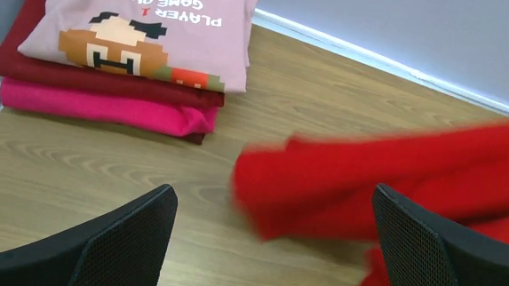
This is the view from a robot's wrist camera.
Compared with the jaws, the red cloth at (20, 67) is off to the left.
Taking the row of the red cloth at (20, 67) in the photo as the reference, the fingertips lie below it.
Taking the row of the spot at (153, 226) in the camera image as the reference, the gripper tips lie above it.
